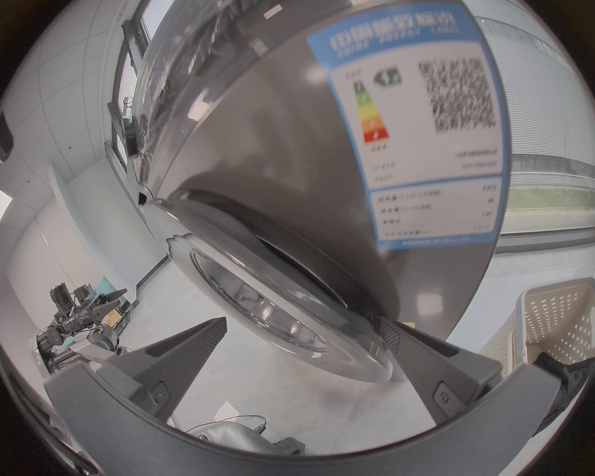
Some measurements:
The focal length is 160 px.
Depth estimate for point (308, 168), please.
0.071 metres
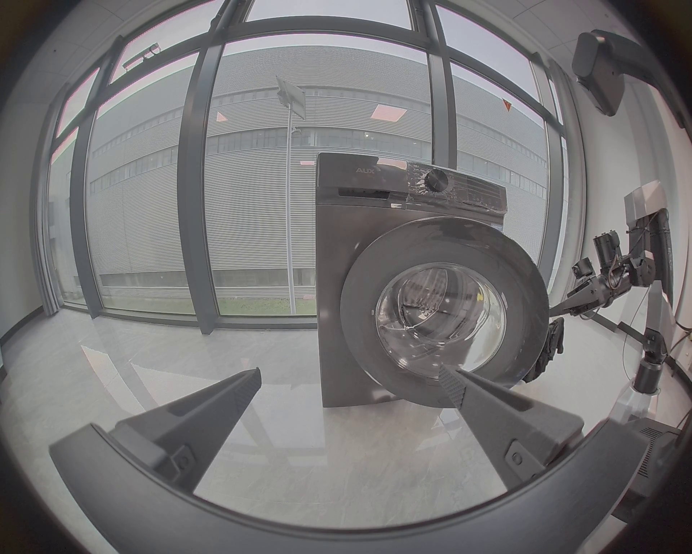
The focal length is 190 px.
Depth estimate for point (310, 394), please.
0.691 metres
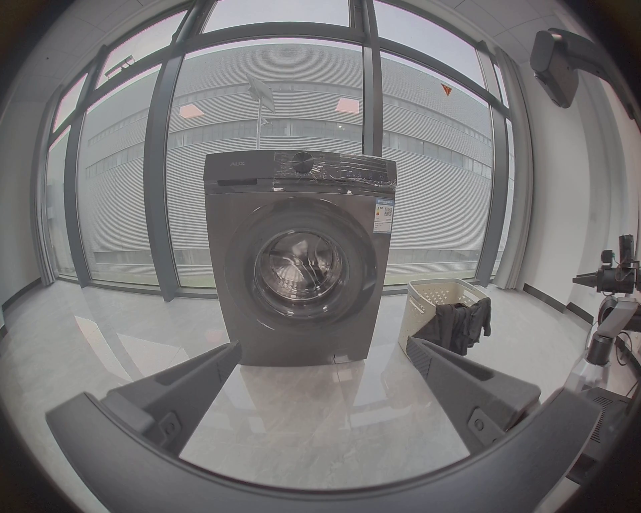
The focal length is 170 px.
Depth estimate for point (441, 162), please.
1.107 metres
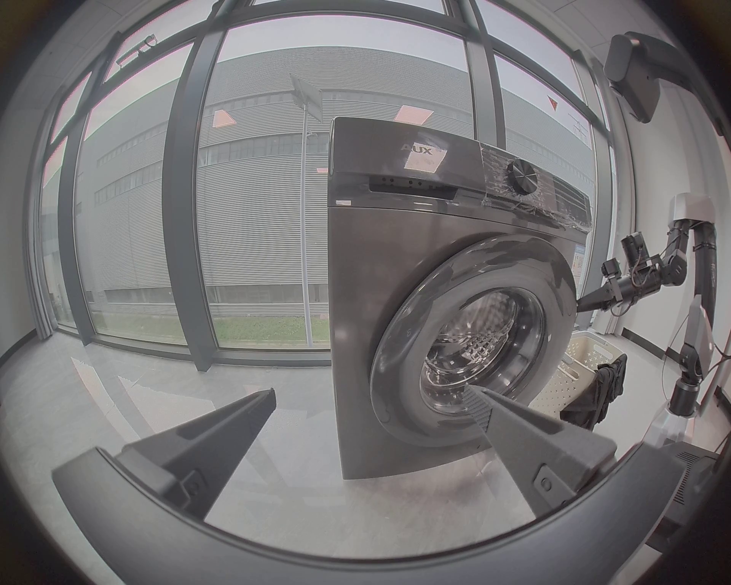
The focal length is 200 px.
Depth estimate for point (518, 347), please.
0.387 metres
